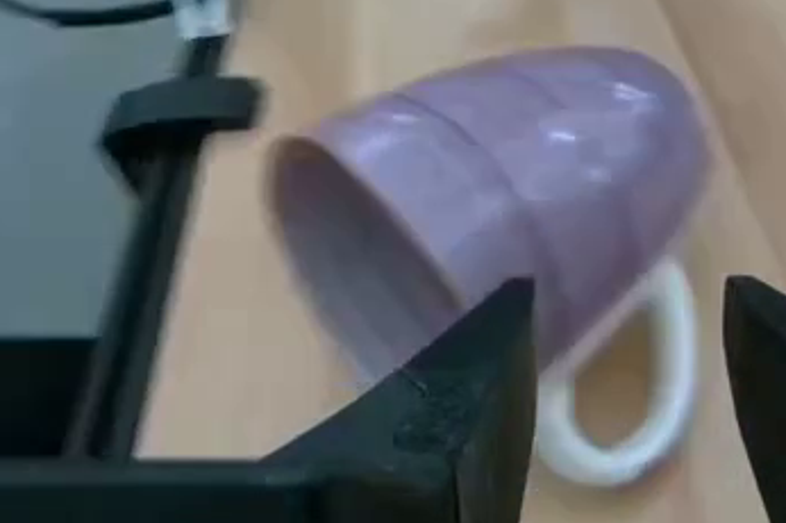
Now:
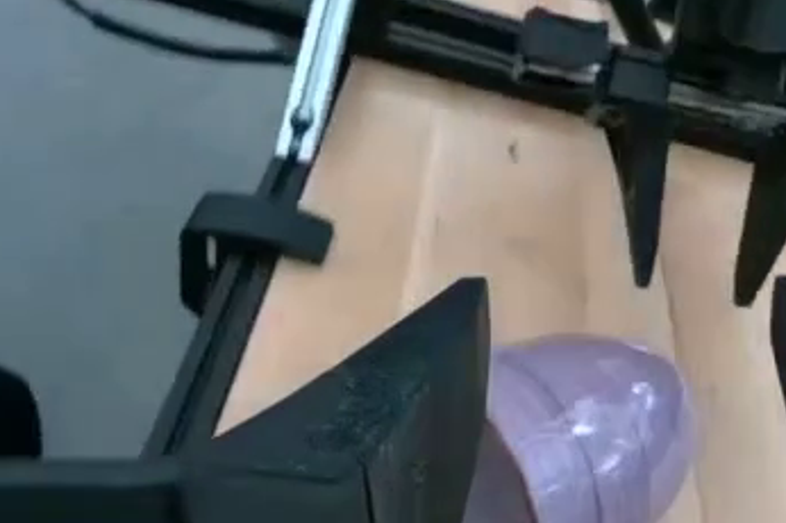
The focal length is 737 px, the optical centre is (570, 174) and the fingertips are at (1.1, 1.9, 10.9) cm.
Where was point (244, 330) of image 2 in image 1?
[179, 214]
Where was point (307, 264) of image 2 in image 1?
[237, 130]
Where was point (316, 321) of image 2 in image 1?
[259, 178]
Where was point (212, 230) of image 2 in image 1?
[133, 127]
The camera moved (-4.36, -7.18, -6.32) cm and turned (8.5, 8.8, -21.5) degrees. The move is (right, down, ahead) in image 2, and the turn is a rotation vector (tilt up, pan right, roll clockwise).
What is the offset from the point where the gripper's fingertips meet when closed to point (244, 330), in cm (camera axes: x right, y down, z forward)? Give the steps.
Same point in image 1: (179, 214)
Lens distortion: small
With the camera's turn undone = (179, 214) rotated by (-8.5, -8.8, 21.5) degrees = (13, 147)
Disparity in x = 13 - 244 = -231 px
Pixels from centre = 13 - 570 = -557 px
Depth = (focal length · move right - pixels from centre · move ahead) / disparity = (737 · (-4.36) - (-557) · (-6.32)) / (-231) = (-3213.32 - 3520.24) / (-231) = -6733.56 / (-231) = 29.1 cm
Right of the camera = (x - centre x) · depth / focal length = (244 - 570) · 29.1 / 737 = -12.9 cm
Down from the camera = (y - centre y) · depth / focal length = (330 - 174) · 29.1 / 737 = 6.2 cm
Offset = (right, down, depth) - fingertips = (-12.9, 6.2, 29.1) - (1.1, 1.9, 10.9) = (-14.0, 4.3, 18.2) cm
Between the fingers? no
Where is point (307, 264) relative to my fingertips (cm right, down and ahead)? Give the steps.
Same point in image 1: (237, 130)
Lens distortion: small
With the camera's turn undone = (237, 130) rotated by (-8.5, -8.8, 21.5) degrees = (119, 88)
Disparity in x = 119 - 307 = -188 px
Pixels from centre = 119 - 570 = -451 px
Depth = (focal length · move right - pixels from centre · move ahead) / disparity = (737 · (-4.36) - (-451) · (-6.32)) / (-188) = (-3213.32 - 2850.32) / (-188) = -6063.64 / (-188) = 32.3 cm
Right of the camera = (x - centre x) · depth / focal length = (307 - 570) · 32.3 / 737 = -11.5 cm
Down from the camera = (y - centre y) · depth / focal length = (264 - 174) · 32.3 / 737 = 3.9 cm
Offset = (right, down, depth) - fingertips = (-11.5, 3.9, 32.3) - (1.1, 1.9, 10.9) = (-12.6, 2.0, 21.4) cm
Between the fingers? no
